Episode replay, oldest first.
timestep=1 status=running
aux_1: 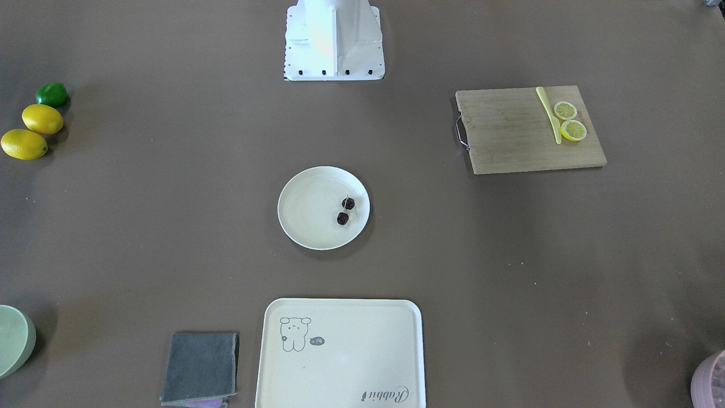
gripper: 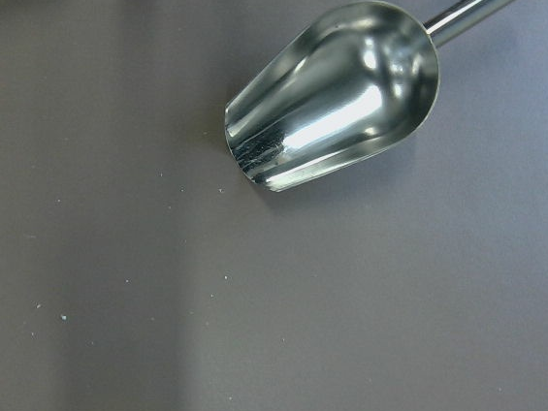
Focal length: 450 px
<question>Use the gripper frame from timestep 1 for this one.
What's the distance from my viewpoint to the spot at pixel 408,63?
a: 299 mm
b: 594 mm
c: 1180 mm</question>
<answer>a: 299 mm</answer>
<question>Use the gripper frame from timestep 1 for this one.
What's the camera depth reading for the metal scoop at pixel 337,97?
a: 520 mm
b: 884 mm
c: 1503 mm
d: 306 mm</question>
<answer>d: 306 mm</answer>
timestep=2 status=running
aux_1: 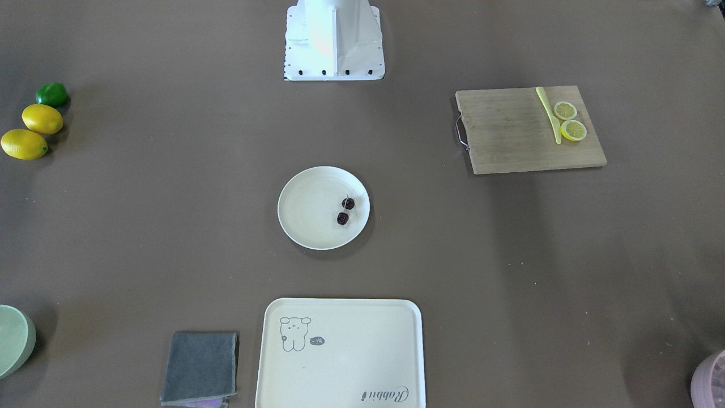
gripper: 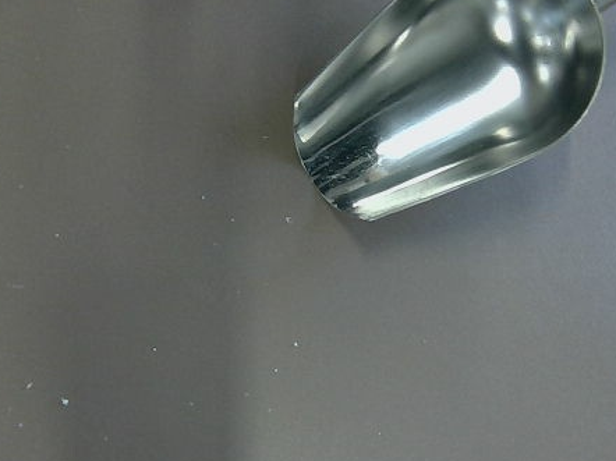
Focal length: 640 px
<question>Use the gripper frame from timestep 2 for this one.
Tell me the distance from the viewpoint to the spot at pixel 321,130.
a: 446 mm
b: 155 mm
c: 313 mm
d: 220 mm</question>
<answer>c: 313 mm</answer>
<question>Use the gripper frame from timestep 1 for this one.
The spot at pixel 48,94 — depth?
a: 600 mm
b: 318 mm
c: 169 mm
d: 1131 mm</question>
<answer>b: 318 mm</answer>
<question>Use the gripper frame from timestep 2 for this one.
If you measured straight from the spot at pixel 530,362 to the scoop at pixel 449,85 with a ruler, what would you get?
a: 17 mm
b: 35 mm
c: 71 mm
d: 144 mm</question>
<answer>d: 144 mm</answer>
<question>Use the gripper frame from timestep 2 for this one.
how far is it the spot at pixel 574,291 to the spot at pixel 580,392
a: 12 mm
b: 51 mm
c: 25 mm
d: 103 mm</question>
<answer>b: 51 mm</answer>
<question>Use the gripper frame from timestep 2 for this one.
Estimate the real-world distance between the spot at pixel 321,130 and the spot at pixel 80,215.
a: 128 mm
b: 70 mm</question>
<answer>a: 128 mm</answer>
